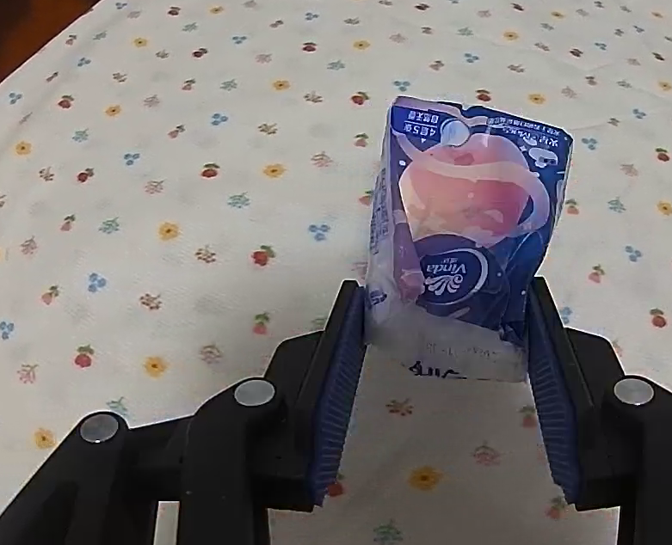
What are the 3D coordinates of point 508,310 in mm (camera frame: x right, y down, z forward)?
(40, 10, 120)

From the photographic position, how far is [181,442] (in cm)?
8.5

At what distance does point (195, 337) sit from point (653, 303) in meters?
0.160

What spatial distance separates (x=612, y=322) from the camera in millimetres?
166

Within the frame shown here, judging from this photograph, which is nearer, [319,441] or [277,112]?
[319,441]

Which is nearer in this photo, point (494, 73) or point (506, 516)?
point (506, 516)

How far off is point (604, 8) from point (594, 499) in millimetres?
310

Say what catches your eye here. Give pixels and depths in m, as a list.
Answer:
- blue tissue packet (467,230): 0.120 m

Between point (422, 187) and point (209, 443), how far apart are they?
0.080m

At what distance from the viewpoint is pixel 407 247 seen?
123 millimetres

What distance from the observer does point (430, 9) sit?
0.261 m

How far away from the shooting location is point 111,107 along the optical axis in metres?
0.223

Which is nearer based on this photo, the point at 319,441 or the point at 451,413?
the point at 319,441

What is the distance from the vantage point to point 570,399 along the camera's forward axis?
80mm

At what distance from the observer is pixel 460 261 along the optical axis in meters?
0.120

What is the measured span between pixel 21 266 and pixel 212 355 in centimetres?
8.7

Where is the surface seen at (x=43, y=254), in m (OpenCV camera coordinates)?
(-0.114, -0.001, 0.183)

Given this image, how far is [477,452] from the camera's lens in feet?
0.485
